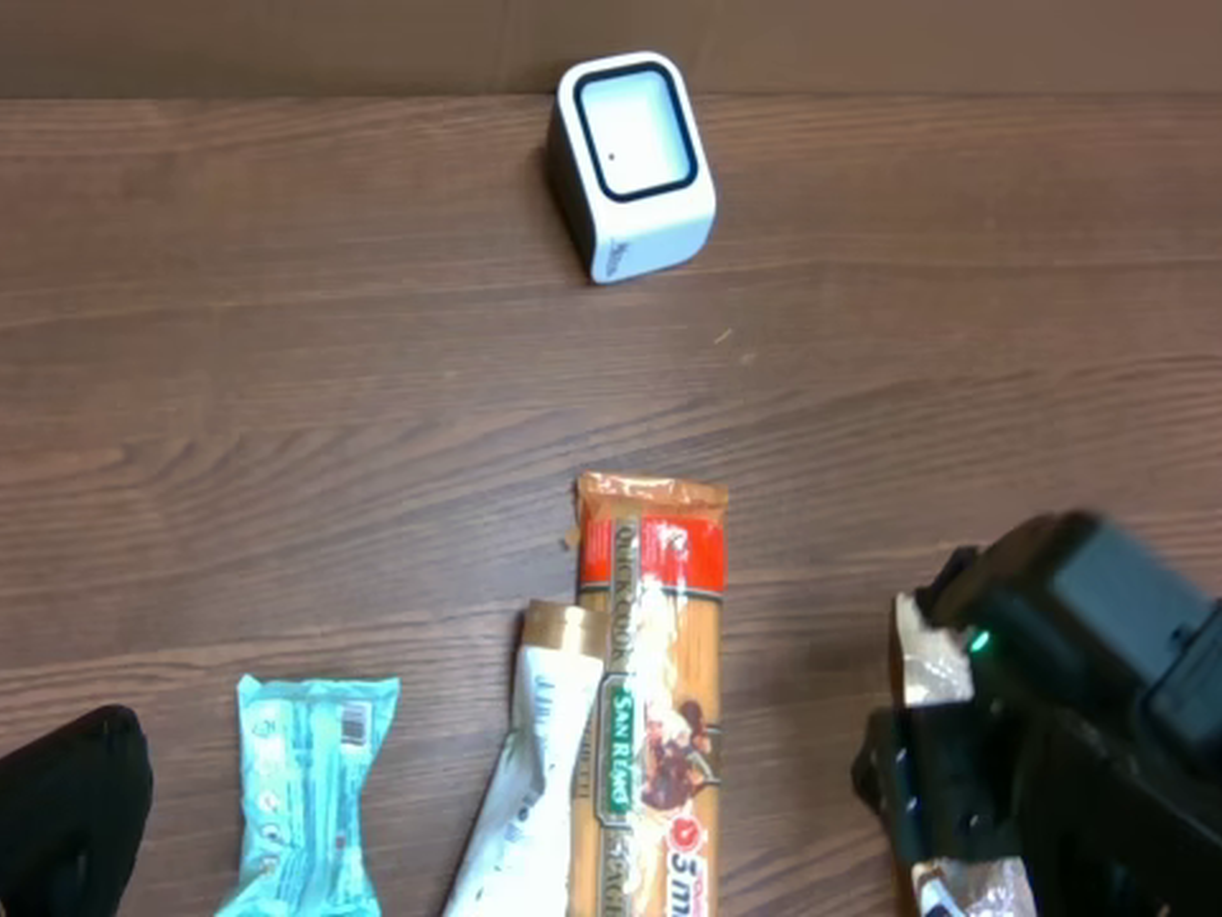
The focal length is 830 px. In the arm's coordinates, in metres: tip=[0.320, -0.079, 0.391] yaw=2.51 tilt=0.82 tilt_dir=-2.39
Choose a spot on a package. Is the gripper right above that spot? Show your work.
Package: pixel (653, 518)
Spot straight below the gripper: (425, 753)
Error right in the picture ≈ 0.126 m
Error up in the picture ≈ 0.137 m
Picture right, in the arm's axes = (cos(yaw), sin(yaw)) = (cos(2.51), sin(2.51)) = (-0.807, 0.590)
Picture up, in the arm's axes = (-sin(yaw), cos(yaw)) = (-0.590, -0.807)
Move = error right × picture right + error up × picture up = 0.126 × (-0.807, 0.590) + 0.137 × (-0.590, -0.807) = (-0.183, -0.036) m
Target = tip + move = (0.320, -0.079) + (-0.183, -0.036) = (0.137, -0.115) m
Distance to move = √((-0.183)² + (-0.036)²) = 0.187 m
Lined up (within 0.02 m)? 0.187 ≥ 0.02, so no
